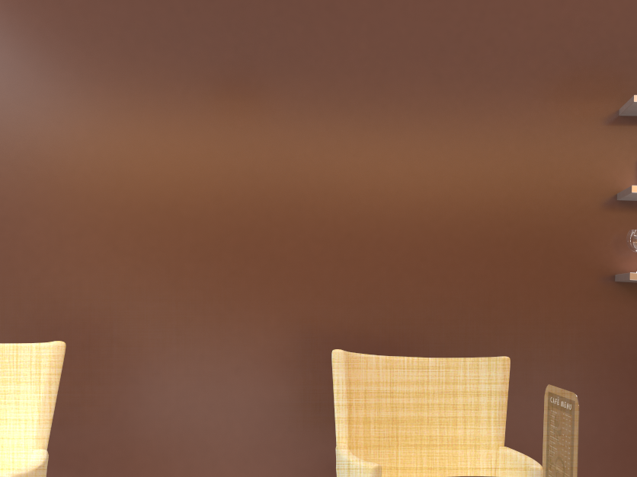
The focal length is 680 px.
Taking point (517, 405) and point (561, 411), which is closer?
point (561, 411)

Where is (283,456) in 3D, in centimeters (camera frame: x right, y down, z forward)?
(-18, 112, 343)

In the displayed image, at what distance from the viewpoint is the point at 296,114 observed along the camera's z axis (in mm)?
3581

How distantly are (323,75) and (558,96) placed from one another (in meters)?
1.25

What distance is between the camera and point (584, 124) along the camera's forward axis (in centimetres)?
361

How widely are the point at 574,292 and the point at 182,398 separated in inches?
81.9

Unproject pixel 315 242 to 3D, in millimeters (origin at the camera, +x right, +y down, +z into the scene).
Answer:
(-19, 20, 3539)

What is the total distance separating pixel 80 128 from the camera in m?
3.37

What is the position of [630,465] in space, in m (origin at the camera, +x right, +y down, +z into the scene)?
(1.56, 1.14, 3.42)

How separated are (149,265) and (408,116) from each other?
5.15 feet

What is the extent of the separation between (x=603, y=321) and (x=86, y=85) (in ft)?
9.49

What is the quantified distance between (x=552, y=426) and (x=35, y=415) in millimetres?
1574

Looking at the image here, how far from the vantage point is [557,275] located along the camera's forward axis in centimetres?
355

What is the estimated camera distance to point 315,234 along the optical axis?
3.54 metres

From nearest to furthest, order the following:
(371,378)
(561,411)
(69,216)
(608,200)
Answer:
(561,411)
(371,378)
(69,216)
(608,200)

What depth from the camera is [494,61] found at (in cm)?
366

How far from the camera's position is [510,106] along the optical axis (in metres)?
3.64

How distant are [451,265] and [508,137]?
75 cm

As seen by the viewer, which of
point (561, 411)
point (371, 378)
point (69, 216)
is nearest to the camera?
point (561, 411)

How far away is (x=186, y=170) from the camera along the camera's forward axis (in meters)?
3.47

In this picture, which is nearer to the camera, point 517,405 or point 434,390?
point 434,390

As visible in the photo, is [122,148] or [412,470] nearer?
[412,470]

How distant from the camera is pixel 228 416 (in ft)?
11.2
